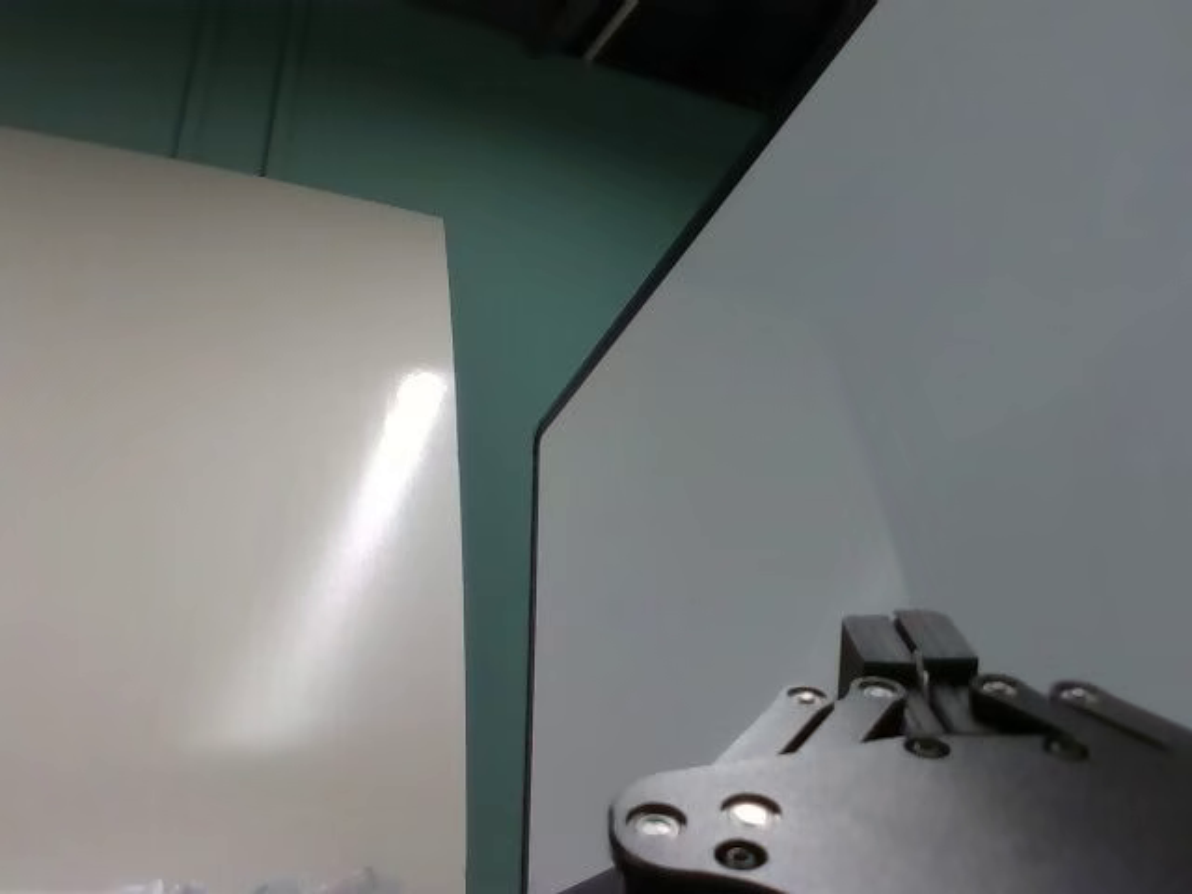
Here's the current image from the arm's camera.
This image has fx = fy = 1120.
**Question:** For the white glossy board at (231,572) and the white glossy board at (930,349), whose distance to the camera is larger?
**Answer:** white glossy board at (231,572)

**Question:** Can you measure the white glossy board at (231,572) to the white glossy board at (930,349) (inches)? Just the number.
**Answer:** 39.7

